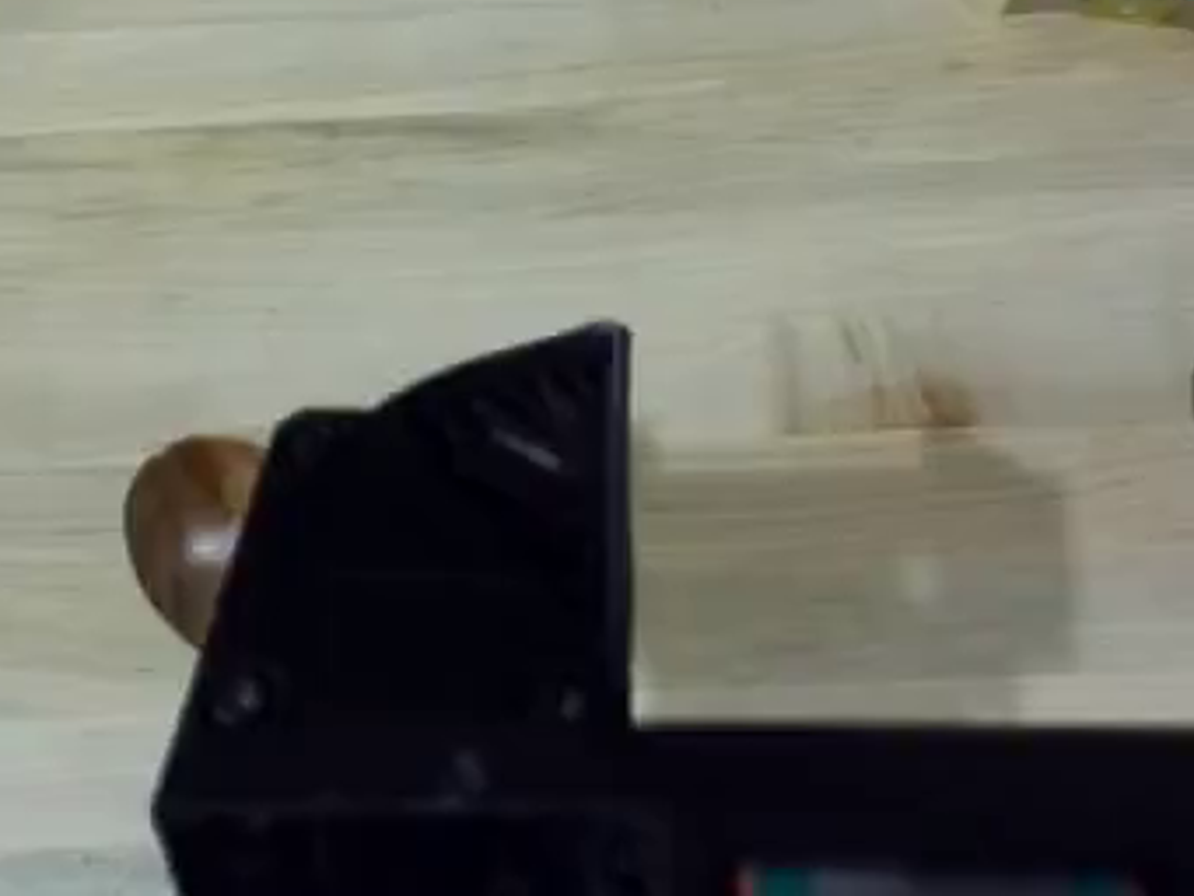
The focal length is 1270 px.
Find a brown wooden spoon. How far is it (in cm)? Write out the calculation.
Position in the image: (194, 488)
Edge pixels: (154, 602), (208, 440)
Apparent span = √((208 - 154)² + (602 - 440)²) = 171 px
Real span ≈ 6.2 cm
Distance from the camera = focal length × real span / apparent span = 1270 × 6.2 / 171 = 46.0 cm
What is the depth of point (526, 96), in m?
0.53
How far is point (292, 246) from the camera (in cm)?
51.6
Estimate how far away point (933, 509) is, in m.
0.48
